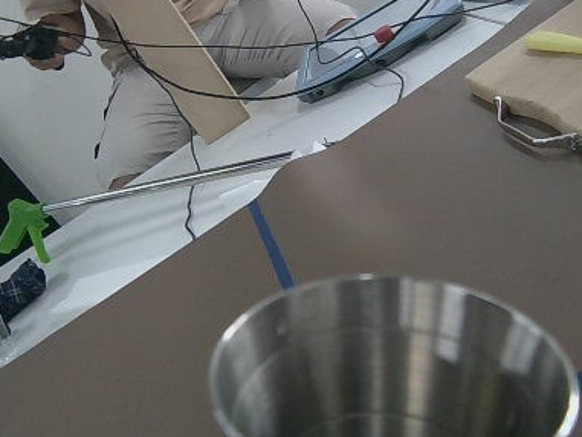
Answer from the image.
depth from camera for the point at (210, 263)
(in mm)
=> Approximately 627 mm.
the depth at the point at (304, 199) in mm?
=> Approximately 619 mm.
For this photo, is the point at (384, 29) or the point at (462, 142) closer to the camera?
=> The point at (462, 142).
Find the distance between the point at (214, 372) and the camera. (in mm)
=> Approximately 218 mm.
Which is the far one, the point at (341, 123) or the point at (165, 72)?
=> The point at (165, 72).
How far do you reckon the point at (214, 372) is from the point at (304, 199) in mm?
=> Approximately 407 mm.
